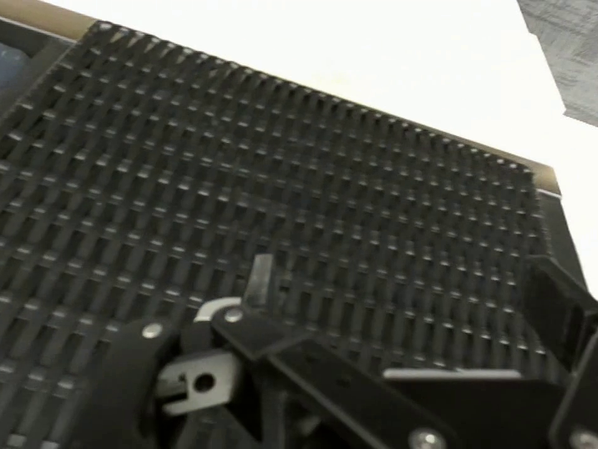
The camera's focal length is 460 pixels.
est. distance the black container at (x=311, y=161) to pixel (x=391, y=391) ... 25 cm
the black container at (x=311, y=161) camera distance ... 32 cm
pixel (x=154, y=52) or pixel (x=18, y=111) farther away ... pixel (x=154, y=52)
